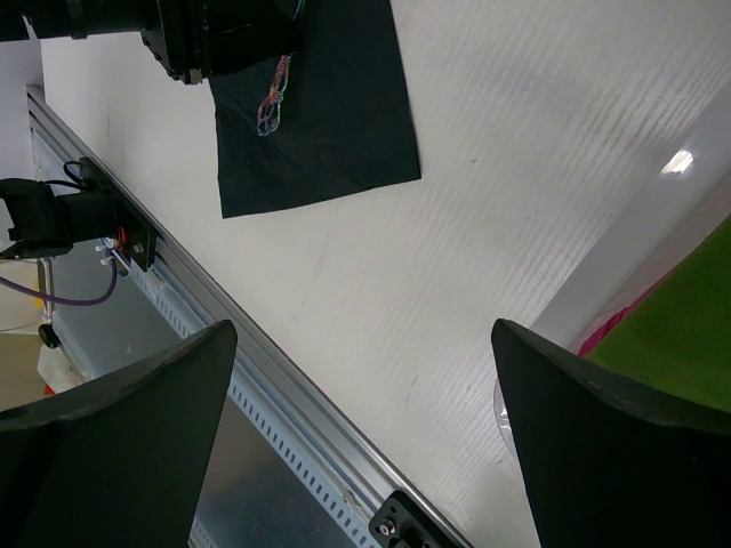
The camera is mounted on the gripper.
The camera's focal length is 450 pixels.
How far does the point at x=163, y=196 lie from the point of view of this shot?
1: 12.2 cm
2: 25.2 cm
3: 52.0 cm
3

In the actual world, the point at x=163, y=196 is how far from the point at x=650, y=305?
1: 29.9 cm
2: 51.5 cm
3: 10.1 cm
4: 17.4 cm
2

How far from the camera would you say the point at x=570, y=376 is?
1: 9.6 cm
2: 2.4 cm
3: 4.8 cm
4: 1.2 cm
1

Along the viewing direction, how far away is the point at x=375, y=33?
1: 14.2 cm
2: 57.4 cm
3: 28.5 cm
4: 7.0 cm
3

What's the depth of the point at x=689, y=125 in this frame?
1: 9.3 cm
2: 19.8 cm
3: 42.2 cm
2

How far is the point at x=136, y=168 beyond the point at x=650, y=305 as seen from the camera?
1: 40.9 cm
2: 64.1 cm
1

